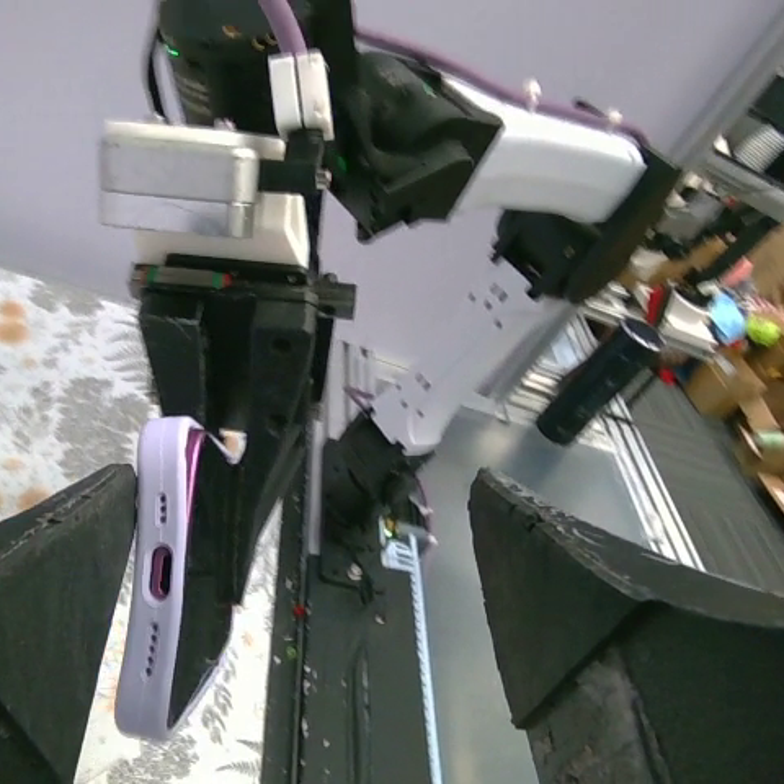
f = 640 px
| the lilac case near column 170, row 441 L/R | left |
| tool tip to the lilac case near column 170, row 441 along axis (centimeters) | 0.7 |
